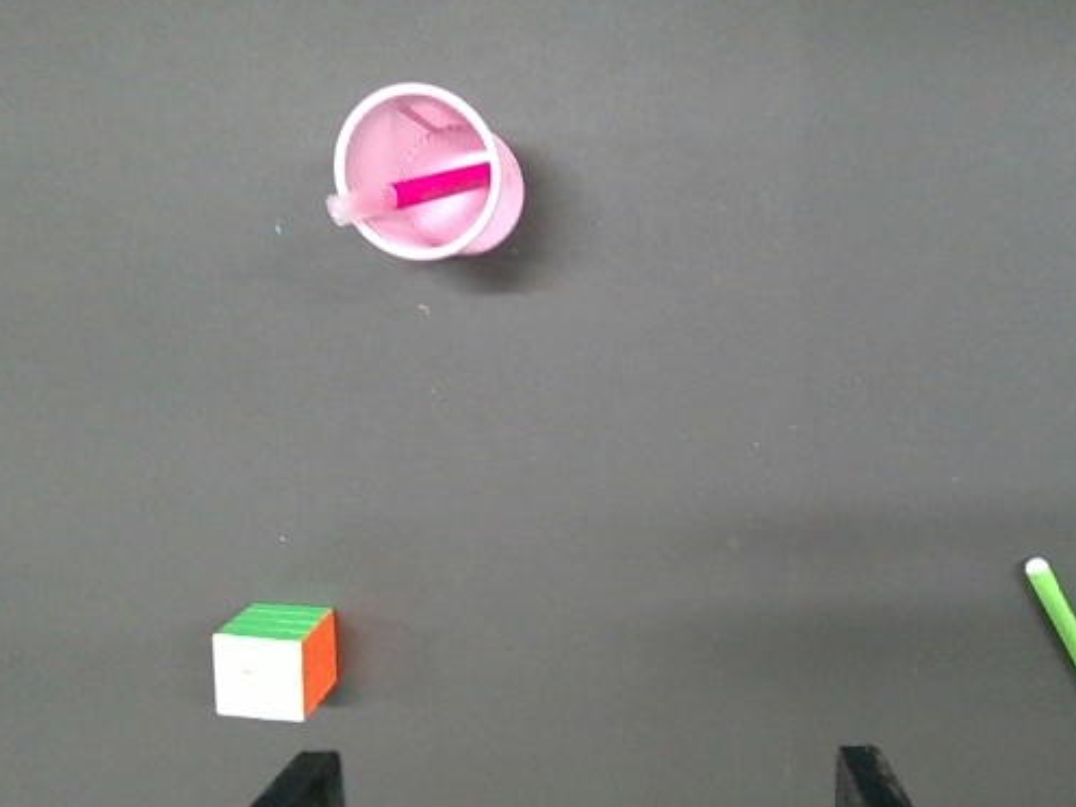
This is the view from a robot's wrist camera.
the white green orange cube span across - 8.2 cm.
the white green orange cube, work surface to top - 6.0 cm.
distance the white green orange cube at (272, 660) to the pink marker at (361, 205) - 30.9 cm.
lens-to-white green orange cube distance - 56.4 cm.
